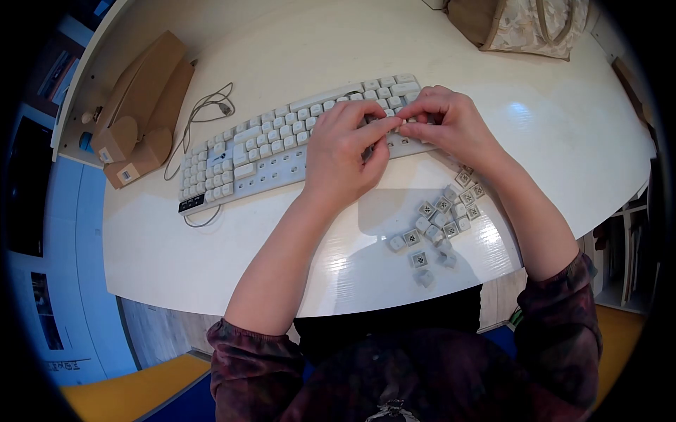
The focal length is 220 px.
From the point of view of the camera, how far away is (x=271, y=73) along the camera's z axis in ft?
1.10

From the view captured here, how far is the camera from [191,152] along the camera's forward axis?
0.32 metres

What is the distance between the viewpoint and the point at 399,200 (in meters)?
0.25

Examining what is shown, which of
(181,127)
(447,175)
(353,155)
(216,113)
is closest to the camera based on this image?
(353,155)

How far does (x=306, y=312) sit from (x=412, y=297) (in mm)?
138

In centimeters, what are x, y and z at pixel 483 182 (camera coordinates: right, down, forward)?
(18.5, -3.0, 22.1)

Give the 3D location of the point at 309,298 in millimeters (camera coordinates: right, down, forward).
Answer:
(-30, 119, 261)

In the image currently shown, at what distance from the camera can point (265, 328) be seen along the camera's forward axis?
0.716ft

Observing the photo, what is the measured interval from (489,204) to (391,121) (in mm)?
159

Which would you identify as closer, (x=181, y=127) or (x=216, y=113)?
(x=216, y=113)

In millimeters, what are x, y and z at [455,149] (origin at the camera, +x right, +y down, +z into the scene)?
(125, -59, 191)

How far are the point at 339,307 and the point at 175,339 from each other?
190.3cm

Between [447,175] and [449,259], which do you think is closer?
[449,259]

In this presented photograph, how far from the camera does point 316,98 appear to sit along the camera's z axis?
0.916ft

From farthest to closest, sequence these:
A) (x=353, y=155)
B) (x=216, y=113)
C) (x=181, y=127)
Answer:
(x=181, y=127) → (x=216, y=113) → (x=353, y=155)

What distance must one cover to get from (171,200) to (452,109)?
47.0 cm

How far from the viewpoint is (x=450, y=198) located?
0.755 ft

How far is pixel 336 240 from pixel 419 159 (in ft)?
0.47

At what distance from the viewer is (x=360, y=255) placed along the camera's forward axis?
9.97 inches

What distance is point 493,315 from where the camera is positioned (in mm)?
744

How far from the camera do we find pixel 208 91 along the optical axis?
14.48 inches

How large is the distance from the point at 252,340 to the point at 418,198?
0.852ft

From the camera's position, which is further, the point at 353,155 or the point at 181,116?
the point at 181,116
